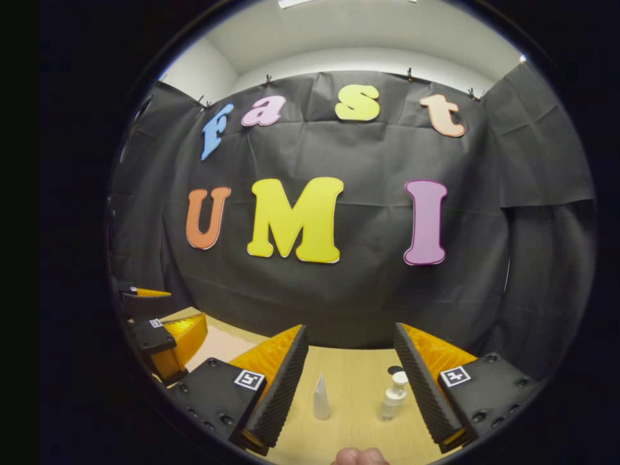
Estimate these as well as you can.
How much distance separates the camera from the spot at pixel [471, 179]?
664 millimetres.
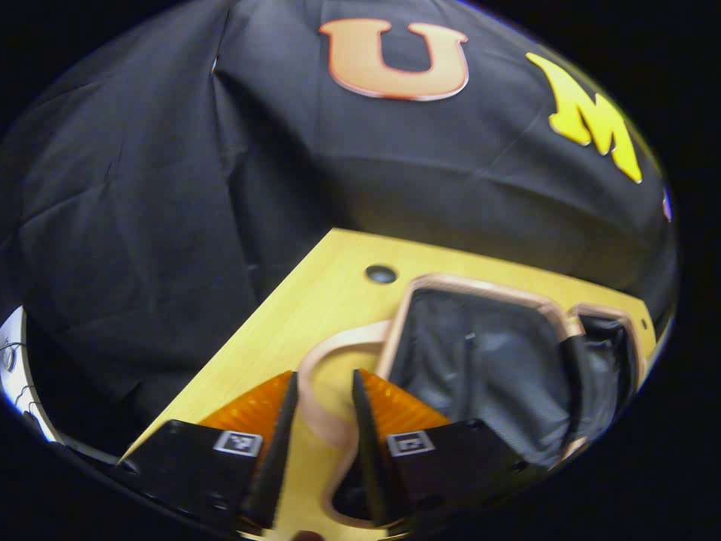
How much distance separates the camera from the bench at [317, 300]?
300 millimetres.
